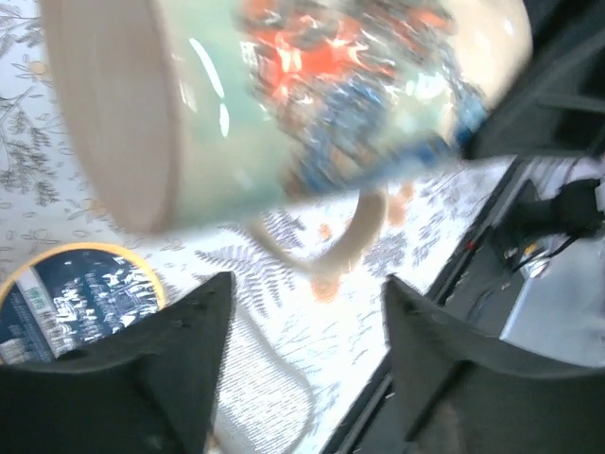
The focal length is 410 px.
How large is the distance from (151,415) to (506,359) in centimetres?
6.5

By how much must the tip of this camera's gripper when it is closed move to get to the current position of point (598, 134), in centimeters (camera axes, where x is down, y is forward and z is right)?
(-6.0, 2.1, 12.6)

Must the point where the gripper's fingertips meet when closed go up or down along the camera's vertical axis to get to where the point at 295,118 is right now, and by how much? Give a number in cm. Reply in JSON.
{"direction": "up", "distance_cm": 4.3}

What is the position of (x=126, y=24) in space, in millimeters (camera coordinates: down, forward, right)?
(-38, 77, -33)

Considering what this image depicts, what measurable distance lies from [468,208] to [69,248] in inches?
20.74

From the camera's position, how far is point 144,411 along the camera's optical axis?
0.236 feet

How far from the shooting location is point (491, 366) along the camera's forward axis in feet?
0.21

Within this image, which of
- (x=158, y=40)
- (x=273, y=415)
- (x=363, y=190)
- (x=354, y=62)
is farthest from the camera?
(x=273, y=415)

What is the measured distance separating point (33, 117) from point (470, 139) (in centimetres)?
30.5

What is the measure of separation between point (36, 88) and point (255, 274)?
22.6cm

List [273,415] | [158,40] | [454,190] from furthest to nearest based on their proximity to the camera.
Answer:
[454,190]
[273,415]
[158,40]

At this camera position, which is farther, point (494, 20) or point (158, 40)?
point (494, 20)

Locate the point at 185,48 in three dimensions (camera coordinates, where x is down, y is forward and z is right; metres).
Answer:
(-0.031, 0.071, -0.020)

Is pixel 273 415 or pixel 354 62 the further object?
pixel 273 415

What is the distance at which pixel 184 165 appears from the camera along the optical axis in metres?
0.08

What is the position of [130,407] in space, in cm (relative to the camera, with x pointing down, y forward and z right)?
(3.0, 6.7, -2.8)

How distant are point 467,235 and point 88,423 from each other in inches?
23.72

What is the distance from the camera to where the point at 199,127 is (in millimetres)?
76

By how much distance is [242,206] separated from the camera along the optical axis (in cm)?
9.3

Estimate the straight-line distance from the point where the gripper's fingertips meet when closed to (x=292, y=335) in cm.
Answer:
25.8

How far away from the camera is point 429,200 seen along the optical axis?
55.3 cm

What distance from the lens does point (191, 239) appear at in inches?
13.83

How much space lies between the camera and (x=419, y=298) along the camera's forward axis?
0.373ft

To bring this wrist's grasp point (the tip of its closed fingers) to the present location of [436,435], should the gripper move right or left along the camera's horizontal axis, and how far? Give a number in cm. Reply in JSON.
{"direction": "right", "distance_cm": 2.6}

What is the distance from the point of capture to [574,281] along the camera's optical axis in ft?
2.52

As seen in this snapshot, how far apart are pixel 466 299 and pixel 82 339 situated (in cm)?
47.8

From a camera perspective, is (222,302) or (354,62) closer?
(354,62)
